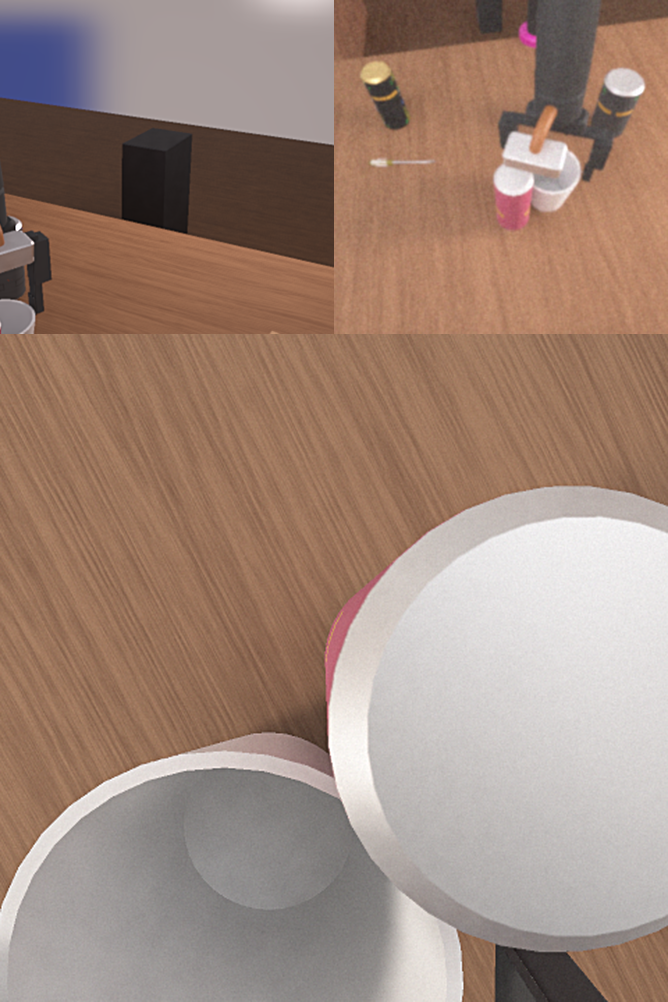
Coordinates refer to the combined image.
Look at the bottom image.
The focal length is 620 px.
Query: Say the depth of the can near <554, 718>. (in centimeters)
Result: 6.6 centimeters
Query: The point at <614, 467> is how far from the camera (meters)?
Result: 0.196 meters
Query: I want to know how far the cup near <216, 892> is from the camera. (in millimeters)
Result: 200 millimeters
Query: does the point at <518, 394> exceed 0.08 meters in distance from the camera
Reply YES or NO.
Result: YES
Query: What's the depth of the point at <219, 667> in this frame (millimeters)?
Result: 199 millimeters
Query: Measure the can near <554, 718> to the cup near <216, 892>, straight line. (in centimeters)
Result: 16.2 centimeters
